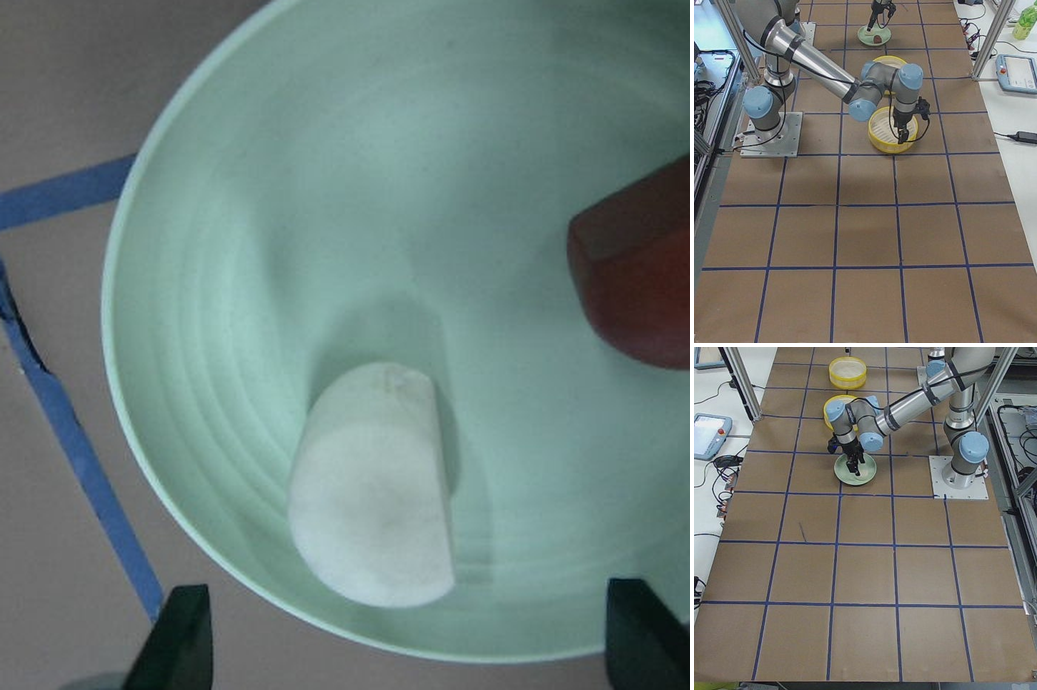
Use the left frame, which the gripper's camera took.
Question: I'm about to grab the white bun at (x=373, y=486). How wide is it, in centimeters?
Answer: 4.0

Question: Give an estimate of the overall length of the white bun at (x=373, y=486). (in centimeters)
Answer: 6.5

Question: What's the camera's distance to the white bun at (x=373, y=486), in centimeters?
Answer: 17.8

Question: distance from camera to the plate at (x=316, y=165), in centimeters?
Answer: 17.9

